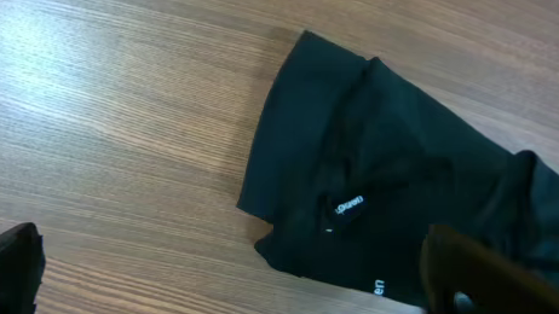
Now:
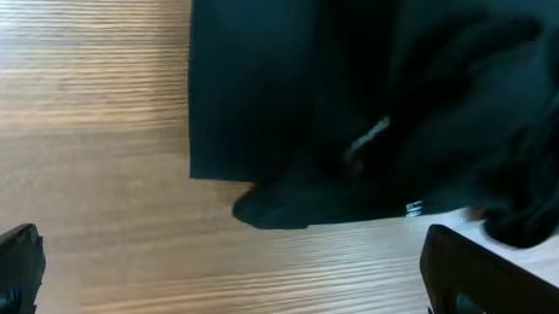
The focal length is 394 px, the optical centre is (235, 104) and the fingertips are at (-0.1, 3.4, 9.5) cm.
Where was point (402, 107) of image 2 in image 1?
[369, 191]
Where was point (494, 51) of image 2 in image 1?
[422, 173]
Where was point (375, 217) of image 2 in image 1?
[352, 286]
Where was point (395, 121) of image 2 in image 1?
[367, 201]
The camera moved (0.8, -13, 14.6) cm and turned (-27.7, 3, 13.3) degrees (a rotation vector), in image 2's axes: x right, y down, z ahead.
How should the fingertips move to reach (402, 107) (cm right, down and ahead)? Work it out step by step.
Match in image 1: (369, 191)
Lens distortion: small
Without the rotation = (369, 191) rotated by (27.7, -3, -13.3) degrees = (344, -33)
Disparity in y = -33 - 107 = -140 px
Pixels from centre = -33 - 104 = -137 px
Depth = (focal length * move down - pixels from centre * move ahead) / disparity = (394 * (-13) - (-137) * 14.6) / (-140) = (-5122 - (-2000.2)) / (-140) = -3121.8 / (-140) = 22.3 cm
Right of the camera = (x - centre x) * depth / focal length = (402 - 235) * 22.3 / 394 = 9.5 cm
Down from the camera = (y - centre y) * depth / focal length = (107 - 104) * 22.3 / 394 = 0.2 cm
Offset = (right, down, depth) - fingertips = (9.5, 0.2, 22.3) - (-0.1, 3.4, 9.5) = (9.6, -3.2, 12.8) cm
Would closing now pinch that exact spot? no
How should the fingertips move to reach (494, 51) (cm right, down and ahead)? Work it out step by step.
Match in image 1: (422, 173)
Lens distortion: small
Without the rotation = (422, 173) rotated by (27.7, -3, -13.3) degrees = (396, -66)
Disparity in y = -66 - 51 = -117 px
Pixels from centre = -66 - 104 = -170 px
Depth = (focal length * move down - pixels from centre * move ahead) / disparity = (394 * (-13) - (-170) * 14.6) / (-117) = (-5122 - (-2482)) / (-117) = -2640 / (-117) = 22.6 cm
Right of the camera: about 15.0 cm
Down from the camera: about -3.1 cm
Offset = (right, down, depth) - fingertips = (15.0, -3.1, 22.6) - (-0.1, 3.4, 9.5) = (15.1, -6.5, 13.1) cm
Would closing now pinch that exact spot? no
